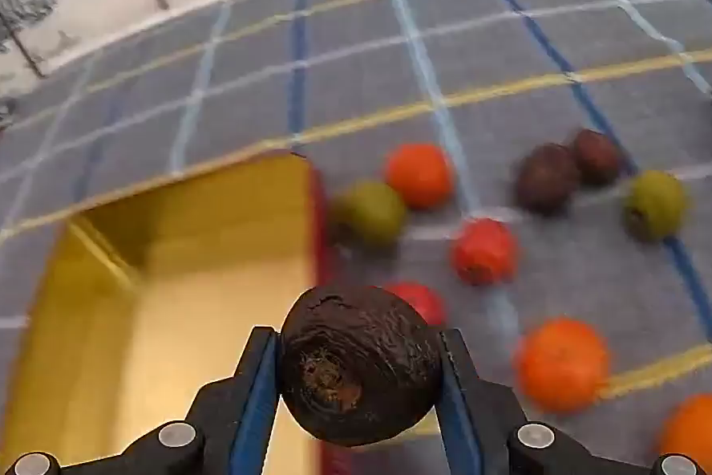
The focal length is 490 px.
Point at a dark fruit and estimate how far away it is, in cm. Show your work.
Pixel: (358, 373)
Edges: (277, 363), (440, 368)
Span in pixels = sqrt((440 - 277)^2 + (368 - 363)^2) = 163 px
Real span ≈ 3.6 cm
Depth = focal length * real span / span in pixels = 490 * 3.6 / 163 = 10.8 cm
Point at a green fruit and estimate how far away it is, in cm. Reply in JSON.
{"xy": [656, 203], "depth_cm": 21.2}
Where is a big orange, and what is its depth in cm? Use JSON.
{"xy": [562, 359], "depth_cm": 17.8}
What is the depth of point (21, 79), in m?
1.266
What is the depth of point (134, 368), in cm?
26.1
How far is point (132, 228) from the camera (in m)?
0.305
